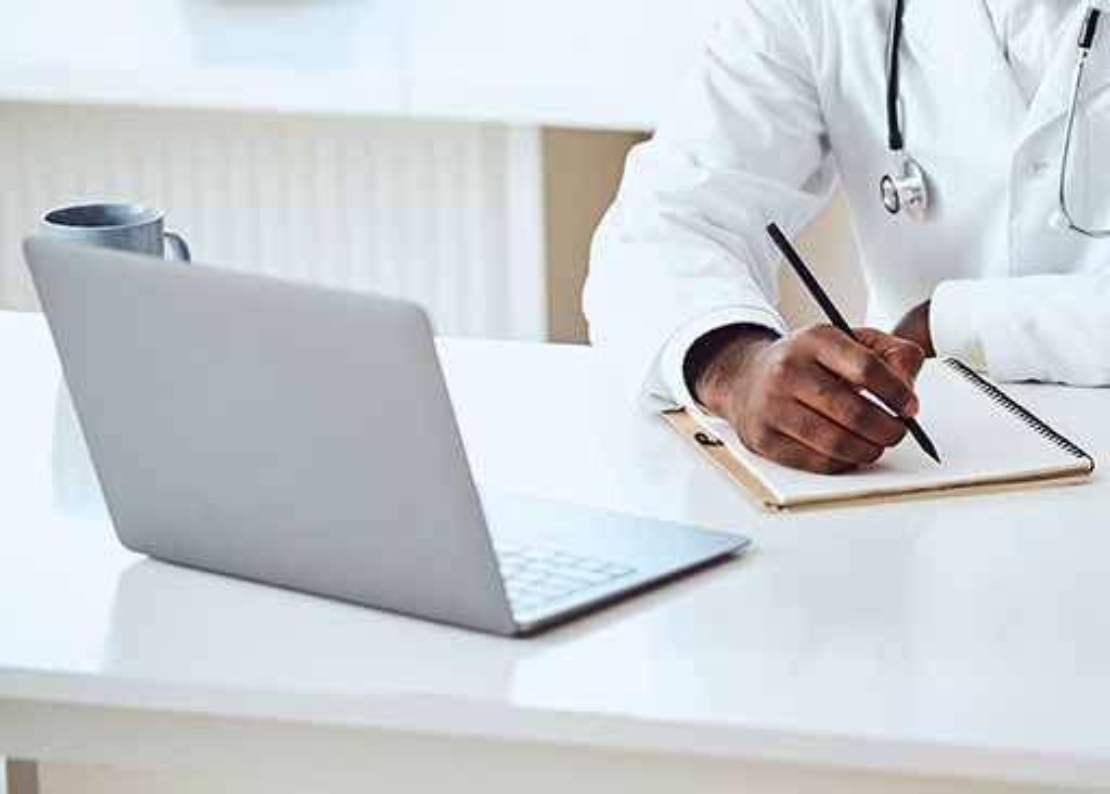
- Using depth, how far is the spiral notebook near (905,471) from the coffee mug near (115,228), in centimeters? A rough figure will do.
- It's about 56 centimeters.
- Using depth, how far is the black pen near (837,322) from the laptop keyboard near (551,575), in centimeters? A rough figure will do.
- It's about 33 centimeters.
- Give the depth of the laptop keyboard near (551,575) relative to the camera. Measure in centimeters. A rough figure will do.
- I'd estimate 183 centimeters.
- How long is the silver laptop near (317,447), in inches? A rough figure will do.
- Somewhere around 14 inches.
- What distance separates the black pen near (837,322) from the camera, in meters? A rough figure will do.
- Looks like 2.07 meters.
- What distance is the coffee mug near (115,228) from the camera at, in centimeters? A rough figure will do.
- Around 220 centimeters.
